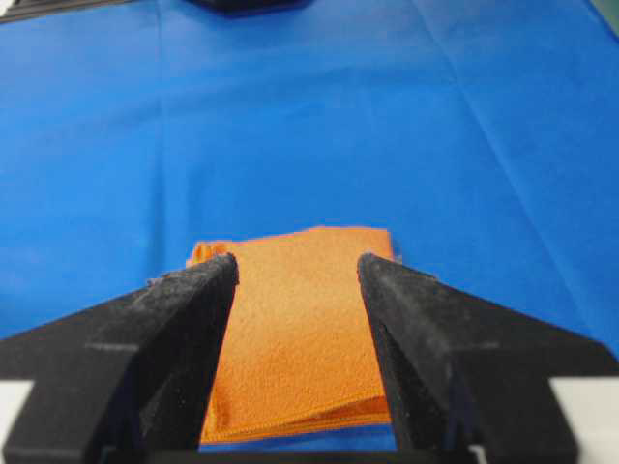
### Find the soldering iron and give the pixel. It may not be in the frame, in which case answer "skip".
skip

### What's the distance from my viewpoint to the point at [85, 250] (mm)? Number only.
479

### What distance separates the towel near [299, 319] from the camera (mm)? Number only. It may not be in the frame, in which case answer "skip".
398

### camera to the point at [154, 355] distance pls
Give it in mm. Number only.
94

